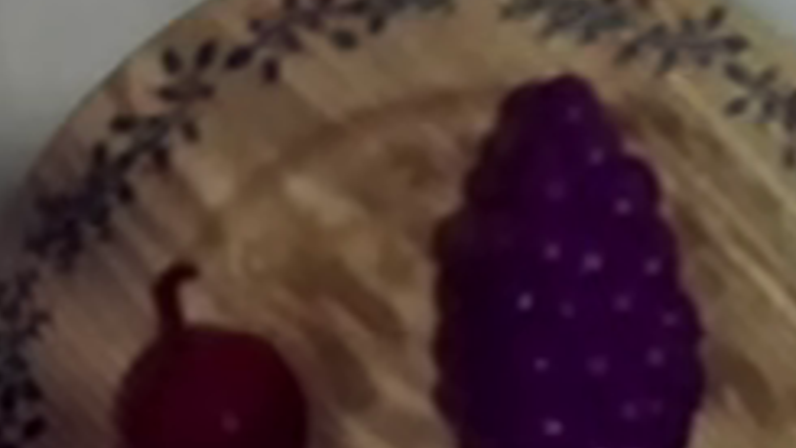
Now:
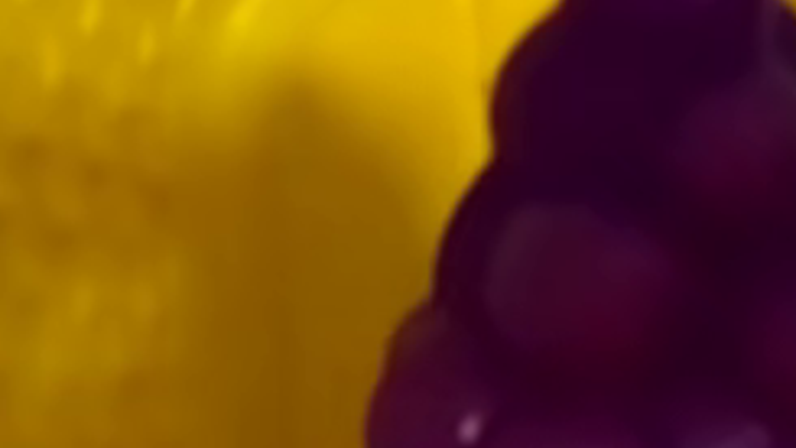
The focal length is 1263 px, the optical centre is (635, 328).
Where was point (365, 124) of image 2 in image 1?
out of view
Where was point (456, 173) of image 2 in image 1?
out of view
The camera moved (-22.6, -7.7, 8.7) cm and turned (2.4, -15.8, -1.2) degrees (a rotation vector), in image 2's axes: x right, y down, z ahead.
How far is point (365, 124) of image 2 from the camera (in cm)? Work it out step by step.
In image 1: out of view, so can't triangulate
Depth by eye ~ 29.3 cm
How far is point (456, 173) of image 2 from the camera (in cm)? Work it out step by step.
In image 1: out of view, so can't triangulate
Depth by eye ~ 29.3 cm
